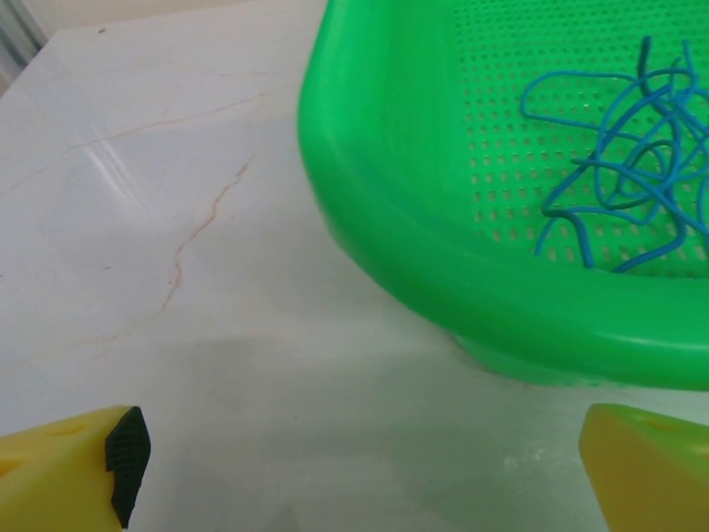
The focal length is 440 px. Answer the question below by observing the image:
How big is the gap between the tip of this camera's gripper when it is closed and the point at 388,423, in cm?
5.5

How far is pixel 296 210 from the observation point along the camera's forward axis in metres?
0.211

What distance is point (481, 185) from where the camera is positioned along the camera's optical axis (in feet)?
0.641

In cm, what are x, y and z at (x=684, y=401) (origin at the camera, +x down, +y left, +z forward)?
(4.3, -10.4, 13.6)

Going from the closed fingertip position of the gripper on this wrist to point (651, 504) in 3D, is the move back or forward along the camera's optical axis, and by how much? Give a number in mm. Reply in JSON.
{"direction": "back", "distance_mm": 21}

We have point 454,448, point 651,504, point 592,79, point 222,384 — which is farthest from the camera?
point 592,79

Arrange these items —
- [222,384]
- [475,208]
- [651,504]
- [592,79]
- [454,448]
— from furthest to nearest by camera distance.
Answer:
[592,79]
[475,208]
[222,384]
[454,448]
[651,504]

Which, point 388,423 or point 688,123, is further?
point 688,123

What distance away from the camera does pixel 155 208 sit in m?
0.226

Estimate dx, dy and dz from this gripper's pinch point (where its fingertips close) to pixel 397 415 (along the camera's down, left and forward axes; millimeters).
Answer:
(15, -13, 53)

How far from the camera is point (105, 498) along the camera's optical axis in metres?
0.081

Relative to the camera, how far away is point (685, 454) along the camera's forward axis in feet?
0.222

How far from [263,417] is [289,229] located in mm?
87

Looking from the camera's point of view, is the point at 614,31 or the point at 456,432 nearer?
the point at 456,432

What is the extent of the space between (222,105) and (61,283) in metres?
0.144

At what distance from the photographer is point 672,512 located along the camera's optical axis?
0.224 feet

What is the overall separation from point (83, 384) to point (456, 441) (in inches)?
5.60

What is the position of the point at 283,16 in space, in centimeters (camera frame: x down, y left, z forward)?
(-20.0, 5.8, 34.7)

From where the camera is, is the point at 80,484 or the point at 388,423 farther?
the point at 388,423

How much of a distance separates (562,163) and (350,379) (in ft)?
0.450

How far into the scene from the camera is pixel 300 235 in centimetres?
20.1

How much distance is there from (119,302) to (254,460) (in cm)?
9.8

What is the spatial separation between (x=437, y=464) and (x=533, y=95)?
194 mm

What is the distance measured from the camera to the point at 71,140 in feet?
0.906

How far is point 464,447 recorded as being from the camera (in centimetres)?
13.7

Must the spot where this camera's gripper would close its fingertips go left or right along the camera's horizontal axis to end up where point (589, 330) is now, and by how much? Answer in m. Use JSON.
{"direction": "right", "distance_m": 0.028}

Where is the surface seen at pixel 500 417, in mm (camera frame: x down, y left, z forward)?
(50, -47, 141)
